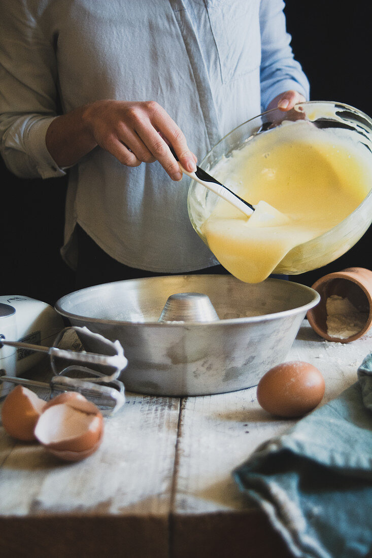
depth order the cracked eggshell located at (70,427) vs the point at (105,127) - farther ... point at (105,127)
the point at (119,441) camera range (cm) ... 53
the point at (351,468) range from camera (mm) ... 466
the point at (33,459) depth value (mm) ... 512
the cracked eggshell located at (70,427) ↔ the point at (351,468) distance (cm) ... 19
